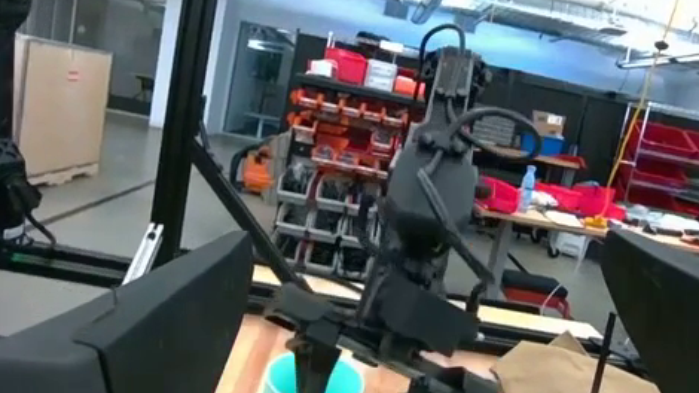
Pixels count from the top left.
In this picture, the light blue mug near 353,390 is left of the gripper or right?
left
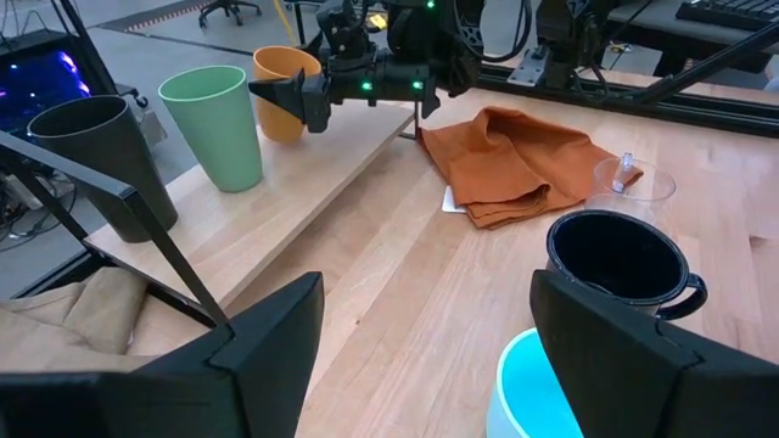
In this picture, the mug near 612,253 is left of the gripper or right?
right
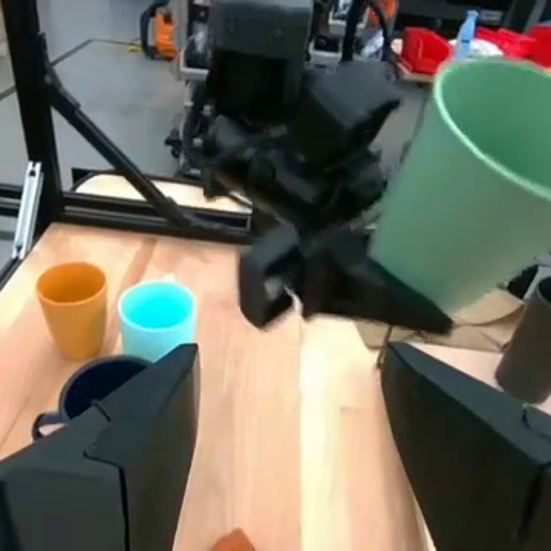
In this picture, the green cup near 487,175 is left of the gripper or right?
right
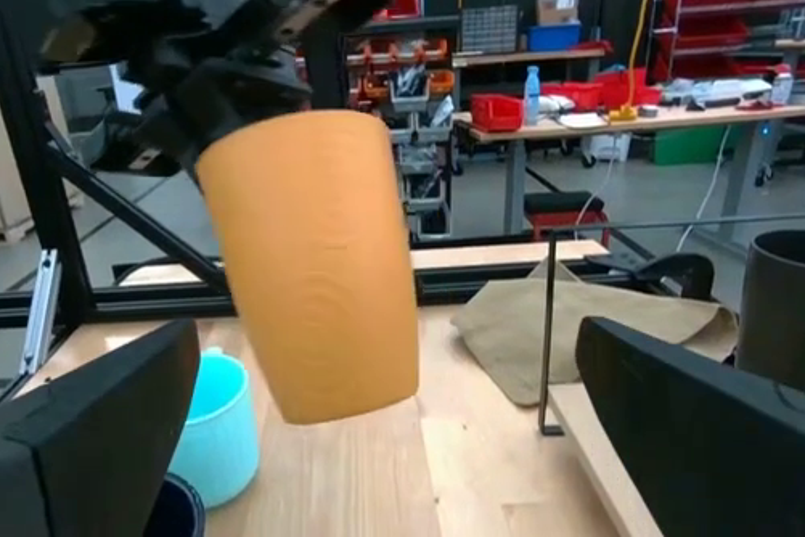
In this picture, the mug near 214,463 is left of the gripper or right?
left
